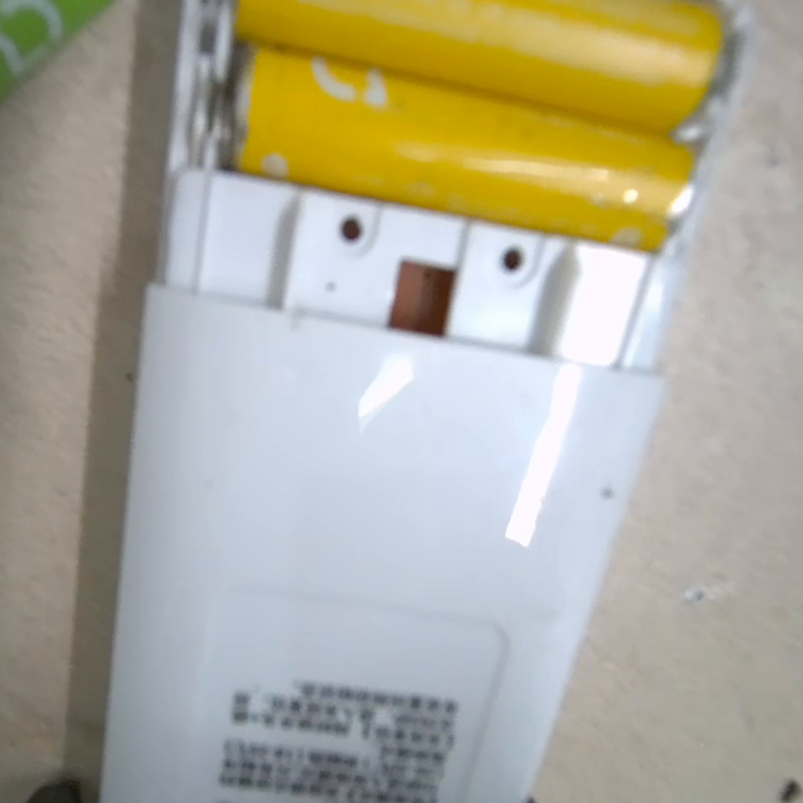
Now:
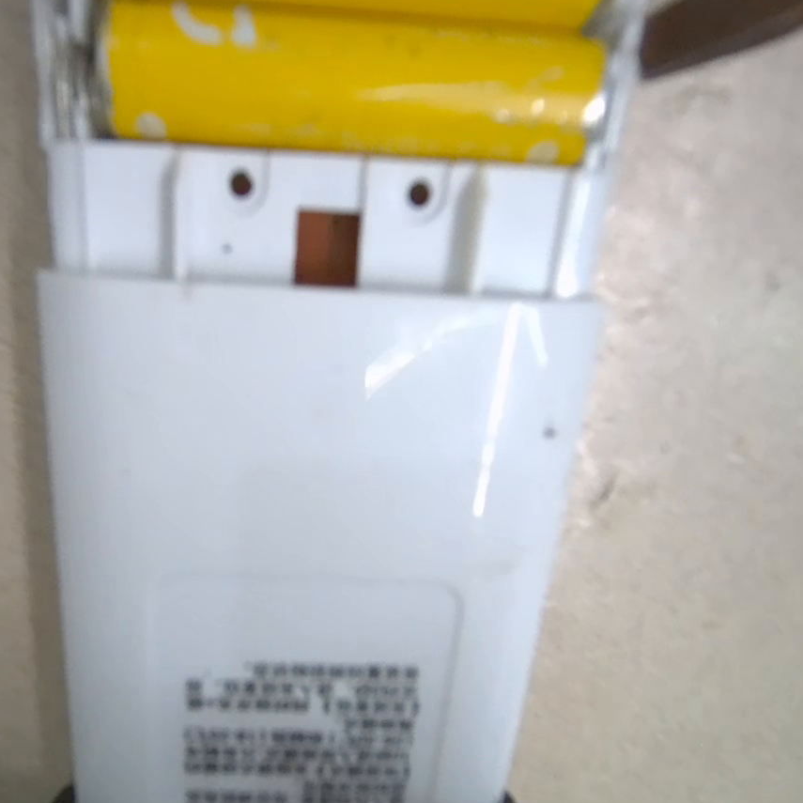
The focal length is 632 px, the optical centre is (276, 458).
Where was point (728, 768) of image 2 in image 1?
out of view
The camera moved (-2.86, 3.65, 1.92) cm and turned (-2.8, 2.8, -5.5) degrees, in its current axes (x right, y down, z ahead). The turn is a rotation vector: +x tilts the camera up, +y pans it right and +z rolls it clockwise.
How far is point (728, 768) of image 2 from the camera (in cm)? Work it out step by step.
Same point in image 1: out of view, so can't triangulate
Estimated depth ≈ 9.3 cm
